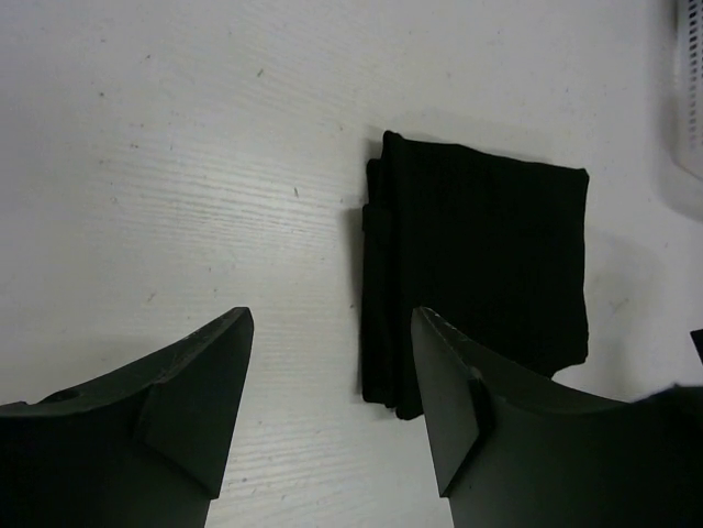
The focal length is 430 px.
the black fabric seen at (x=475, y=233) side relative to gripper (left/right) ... Right
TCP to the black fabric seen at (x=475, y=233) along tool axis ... 12.5 centimetres
